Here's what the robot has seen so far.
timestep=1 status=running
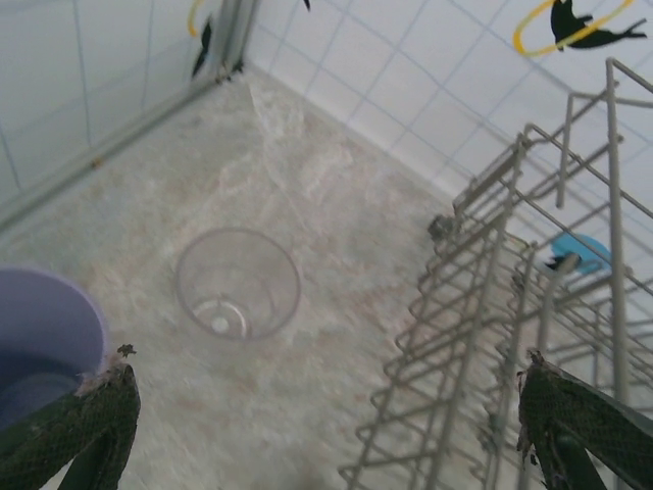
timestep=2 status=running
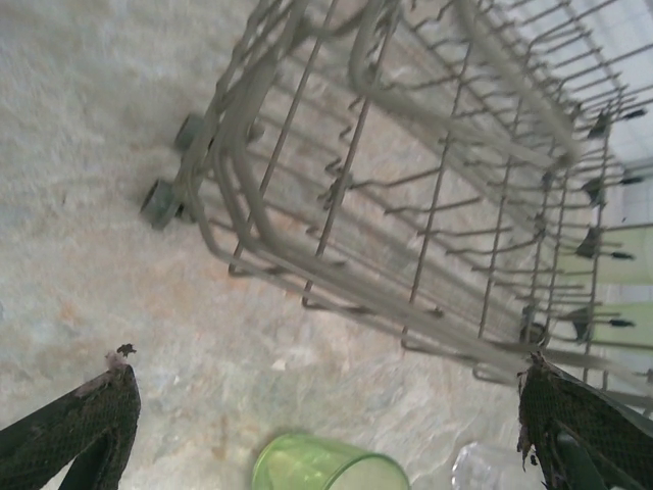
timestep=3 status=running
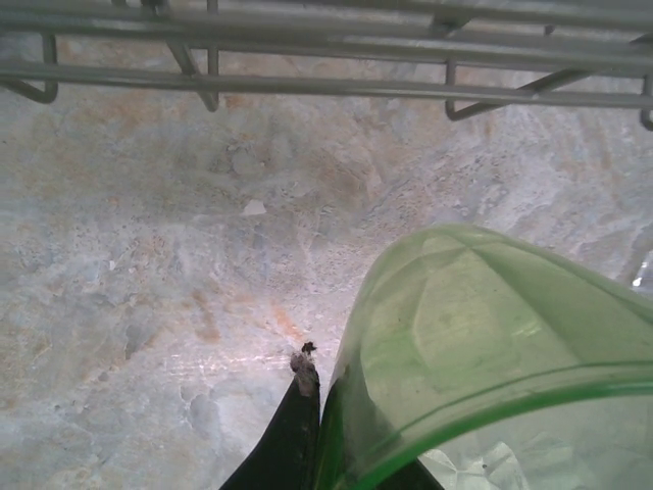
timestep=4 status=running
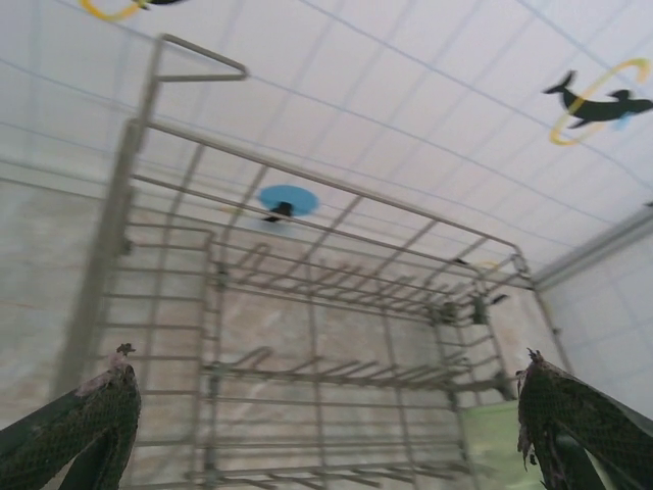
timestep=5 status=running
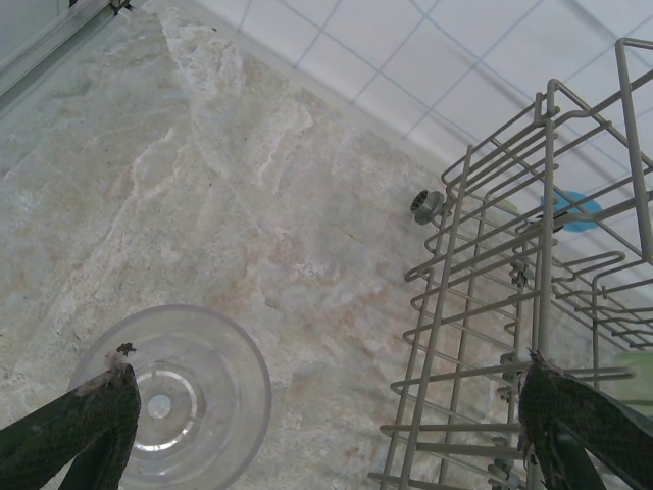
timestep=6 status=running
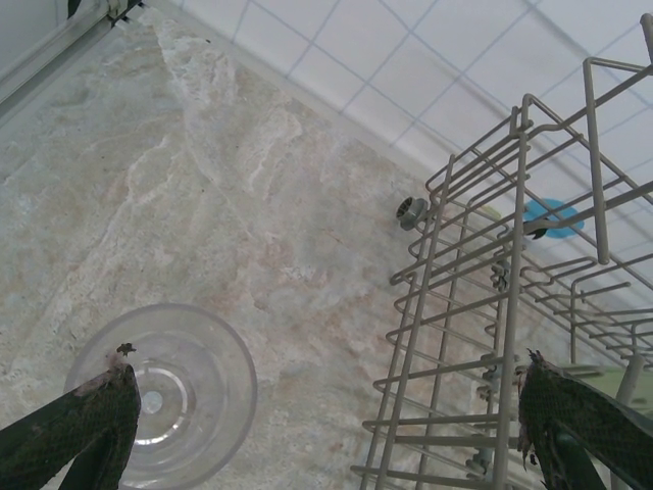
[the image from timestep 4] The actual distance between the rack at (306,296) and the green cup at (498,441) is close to 29.2 cm.
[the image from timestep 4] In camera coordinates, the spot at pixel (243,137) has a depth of 46.7 cm.
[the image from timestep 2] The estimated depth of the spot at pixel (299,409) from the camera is 31.8 cm.
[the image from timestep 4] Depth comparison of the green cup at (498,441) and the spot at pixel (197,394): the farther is the green cup at (498,441).
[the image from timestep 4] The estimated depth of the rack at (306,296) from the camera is 52.5 cm.
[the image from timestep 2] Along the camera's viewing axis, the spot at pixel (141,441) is 25.0 cm out.
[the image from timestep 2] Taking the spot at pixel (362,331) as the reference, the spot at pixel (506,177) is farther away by 13.5 cm.
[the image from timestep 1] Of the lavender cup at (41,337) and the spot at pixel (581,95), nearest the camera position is the lavender cup at (41,337).
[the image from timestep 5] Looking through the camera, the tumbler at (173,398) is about 24.9 cm away.
